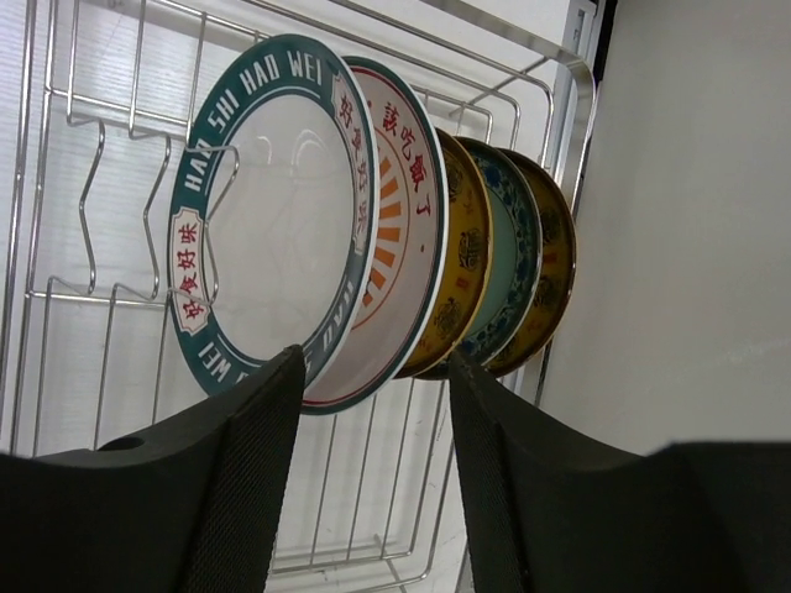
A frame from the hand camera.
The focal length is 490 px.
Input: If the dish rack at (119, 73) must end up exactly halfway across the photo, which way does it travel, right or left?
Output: Right.
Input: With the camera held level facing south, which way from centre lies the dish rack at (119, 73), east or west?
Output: East.
